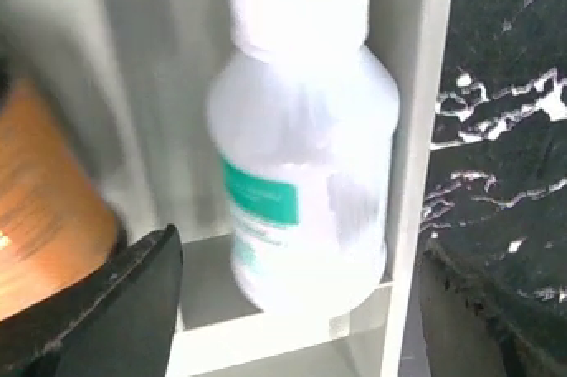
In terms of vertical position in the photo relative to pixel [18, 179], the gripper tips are further down.
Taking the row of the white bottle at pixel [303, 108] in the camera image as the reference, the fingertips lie below it.
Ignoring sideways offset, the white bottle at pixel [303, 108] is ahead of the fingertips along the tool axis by 0.017 metres.
